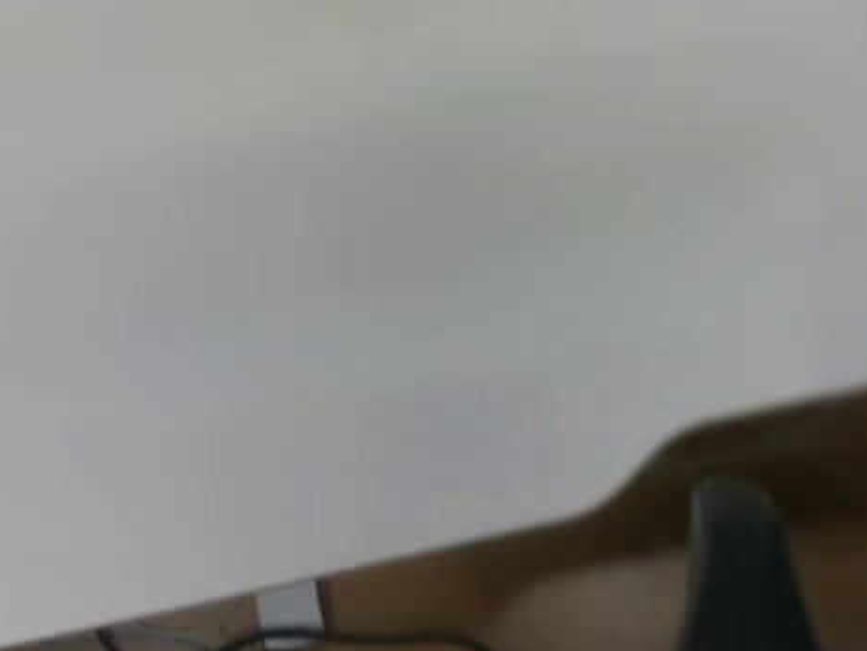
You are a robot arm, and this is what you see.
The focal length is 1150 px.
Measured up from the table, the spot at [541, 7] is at 0.000 m.
